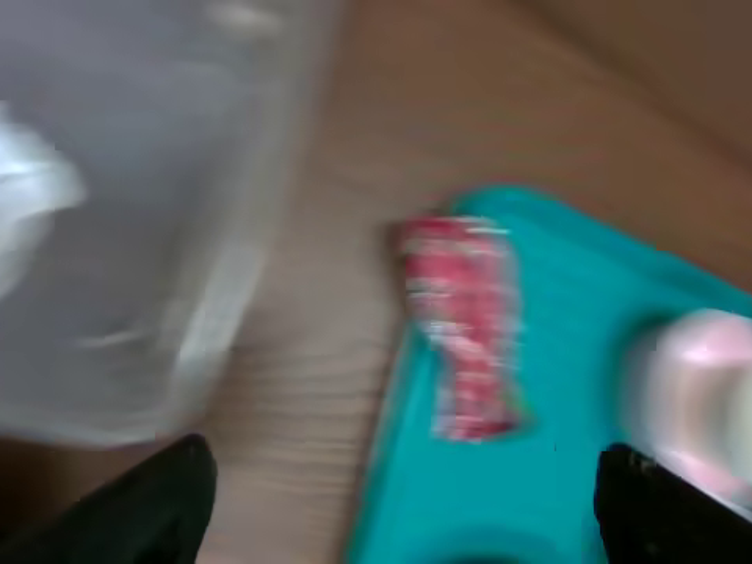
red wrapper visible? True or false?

true

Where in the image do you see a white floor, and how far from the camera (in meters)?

There isn't a white floor in this view.

